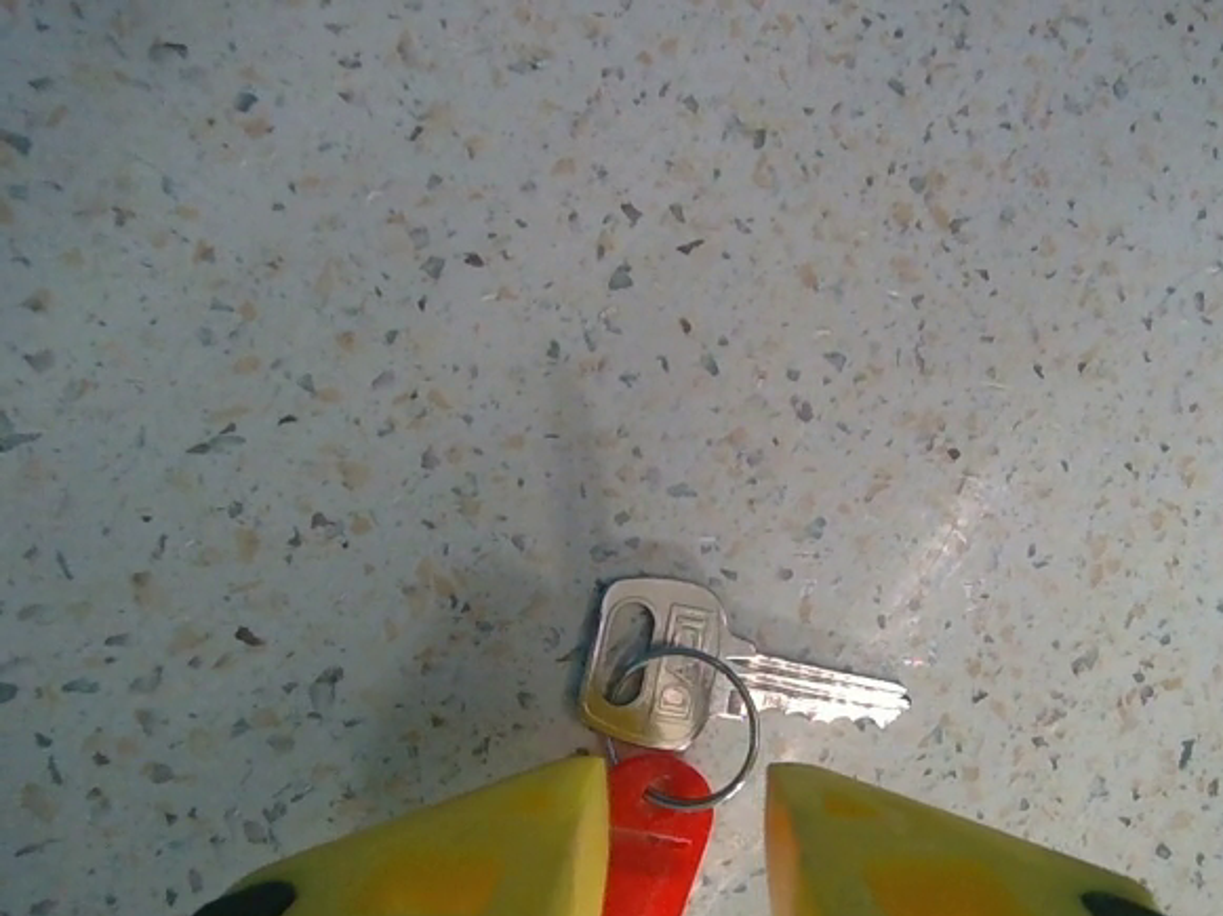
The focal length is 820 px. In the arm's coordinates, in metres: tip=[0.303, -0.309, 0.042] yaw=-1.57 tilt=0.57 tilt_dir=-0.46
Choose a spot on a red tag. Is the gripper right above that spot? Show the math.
Red tag: pixel (657, 843)
Where the gripper would land: (634, 746)
Gap right in the picture ~ 0.003 m
Gap up in the picture ~ -0.014 m
Picture right, in the arm's axes = (cos(yaw), sin(yaw)) = (cos(-1.57), sin(-1.57)) = (0.001, -1.000)
Picture up, in the arm's axes = (-sin(yaw), cos(yaw)) = (1.000, 0.001)
Move = gap right * picture right + gap up * picture up = 0.003 * (0.001, -1.000) + (-0.014) * (1.000, 0.001) = (-0.014, -0.003) m
Goal = tip + move = (0.303, -0.309) + (-0.014, -0.003) = (0.289, -0.312) m
Distance to move = sqrt((-0.014)**2 + (-0.003)**2) = 0.014 m
Lined up (within 0.02 m)? 0.014 < 0.02, so yes
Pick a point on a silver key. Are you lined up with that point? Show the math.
Silver key: pixel (680, 689)
Where the gripper would land: (634, 746)
Gap right in the picture ~ 0.007 m
Gap up in the picture ~ 0.007 m
Picture right, in the arm's axes = (cos(yaw), sin(yaw)) = (cos(-1.57), sin(-1.57)) = (0.001, -1.000)
Picture up, in the arm's axes = (-sin(yaw), cos(yaw)) = (1.000, 0.001)
Move = gap right * picture right + gap up * picture up = 0.007 * (0.001, -1.000) + 0.007 * (1.000, 0.001) = (0.007, -0.007) m
Goal = tip + move = (0.303, -0.309) + (0.007, -0.007) = (0.310, -0.316) m
Distance to move = sqrt(0.007**2 + (-0.007)**2) = 0.010 m
Lined up (within 0.02 m)? 0.010 < 0.02, so yes
